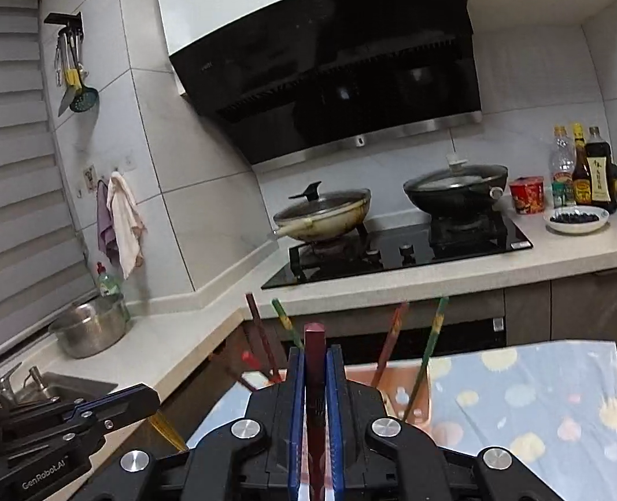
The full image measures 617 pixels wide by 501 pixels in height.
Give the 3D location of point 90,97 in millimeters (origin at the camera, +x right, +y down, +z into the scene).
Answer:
(-688, -493, 906)

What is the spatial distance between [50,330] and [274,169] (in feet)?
3.331

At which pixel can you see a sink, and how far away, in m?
[80, 387], 0.689 m

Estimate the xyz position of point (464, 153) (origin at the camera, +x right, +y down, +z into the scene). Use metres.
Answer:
(0.563, -0.357, 1.185)

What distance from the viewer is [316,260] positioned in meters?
1.115

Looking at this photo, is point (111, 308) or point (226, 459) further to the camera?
point (111, 308)

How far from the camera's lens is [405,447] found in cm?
6.6

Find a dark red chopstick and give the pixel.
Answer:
(316, 460)

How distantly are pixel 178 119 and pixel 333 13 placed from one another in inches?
22.65

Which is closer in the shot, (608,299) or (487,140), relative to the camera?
(608,299)

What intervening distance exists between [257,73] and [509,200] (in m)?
0.951

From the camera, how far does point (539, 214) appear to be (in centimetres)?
99.7

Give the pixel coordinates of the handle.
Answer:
[167, 429]

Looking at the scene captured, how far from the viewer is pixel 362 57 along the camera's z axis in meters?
0.896

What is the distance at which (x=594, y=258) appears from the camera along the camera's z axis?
2.017 feet

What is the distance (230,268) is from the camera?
1.186 metres

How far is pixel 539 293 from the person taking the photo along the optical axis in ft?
2.289

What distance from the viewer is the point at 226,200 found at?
1.241m

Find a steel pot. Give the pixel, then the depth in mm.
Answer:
(89, 327), 866 mm

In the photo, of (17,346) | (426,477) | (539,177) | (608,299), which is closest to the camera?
(426,477)

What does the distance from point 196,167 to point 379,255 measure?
640 mm
